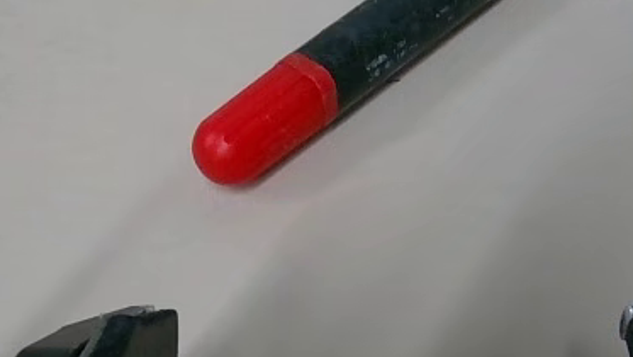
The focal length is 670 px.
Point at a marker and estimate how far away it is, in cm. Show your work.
Pixel: (382, 36)
Edge pixels: (364, 3), (408, 64)
Span in the image = sqrt((408 - 364)^2 + (64 - 3)^2) = 75 px
Physical span ≈ 1.7 cm
Depth = focal length * physical span / span in the image = 670 * 1.7 / 75 = 15.2 cm
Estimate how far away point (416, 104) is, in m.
0.159
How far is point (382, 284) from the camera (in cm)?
13.8
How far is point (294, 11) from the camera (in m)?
0.174
